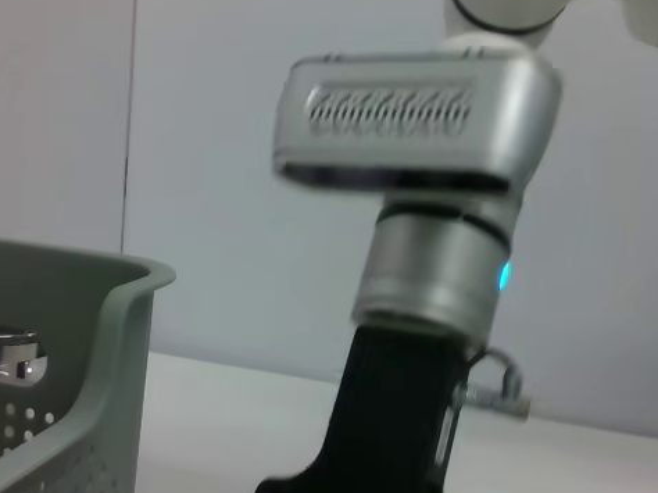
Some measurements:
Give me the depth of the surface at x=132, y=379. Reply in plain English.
The depth of the surface at x=132, y=379 is 30.1 cm.
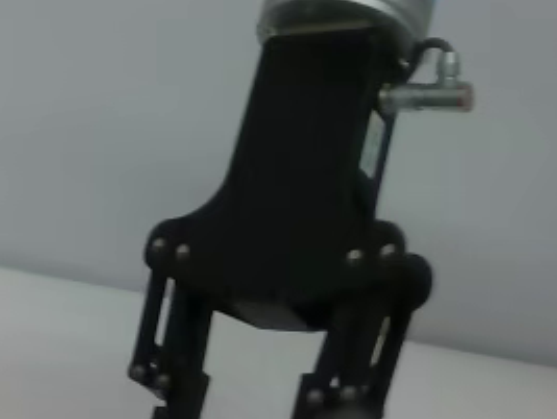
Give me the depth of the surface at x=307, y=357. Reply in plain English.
The depth of the surface at x=307, y=357 is 79.3 cm.
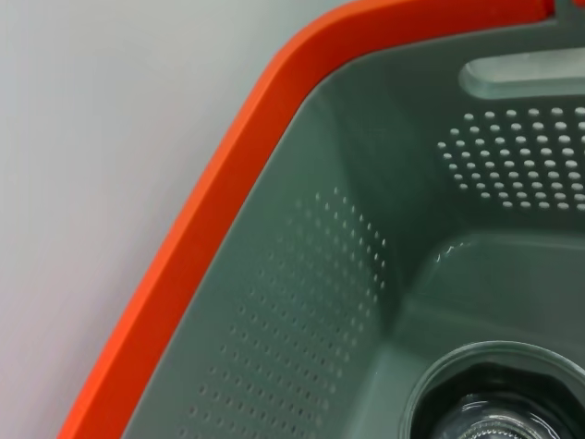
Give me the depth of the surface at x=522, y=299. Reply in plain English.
The depth of the surface at x=522, y=299 is 34.3 cm.
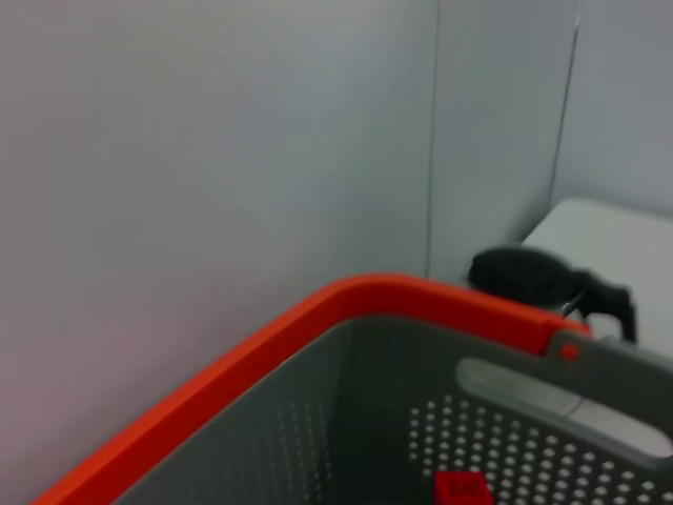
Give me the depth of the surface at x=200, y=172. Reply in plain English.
The depth of the surface at x=200, y=172 is 29.9 cm.
